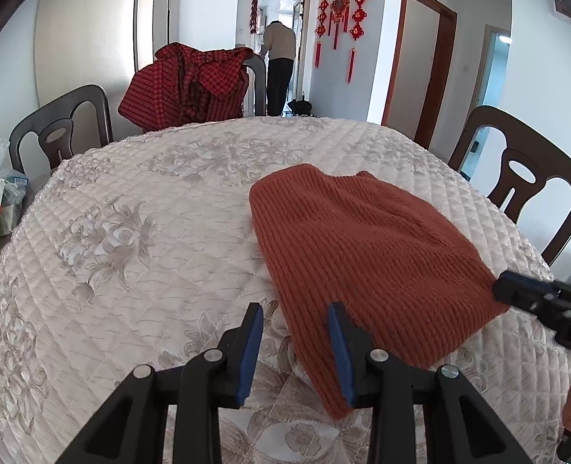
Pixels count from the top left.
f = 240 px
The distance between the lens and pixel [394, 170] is 14 in.
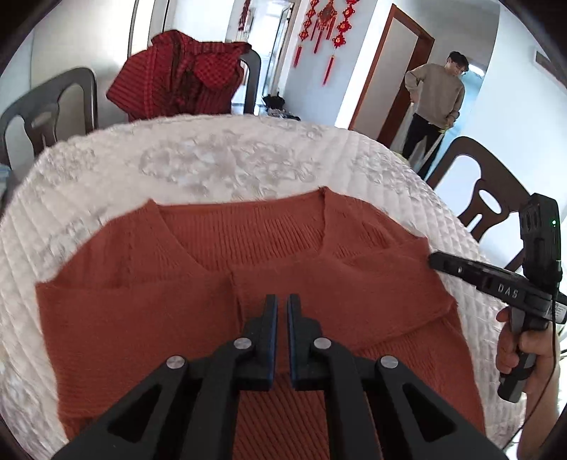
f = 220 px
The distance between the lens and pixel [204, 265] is 6 in.
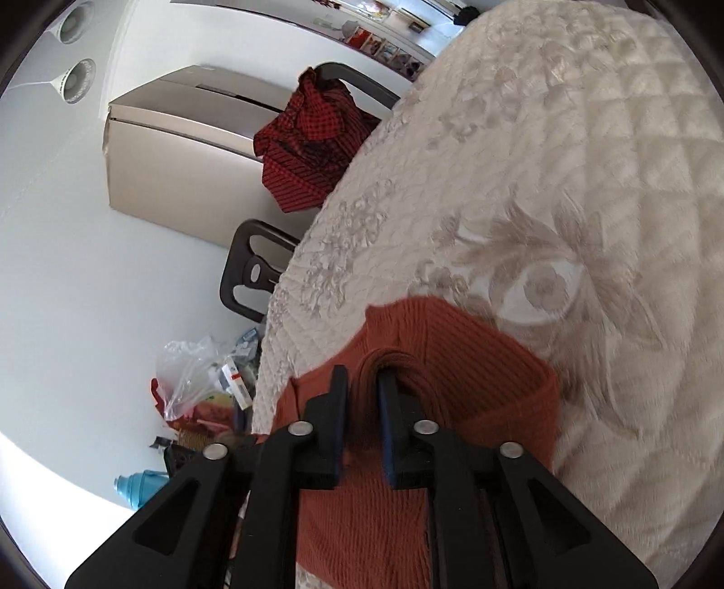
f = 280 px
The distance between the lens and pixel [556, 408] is 3 in.
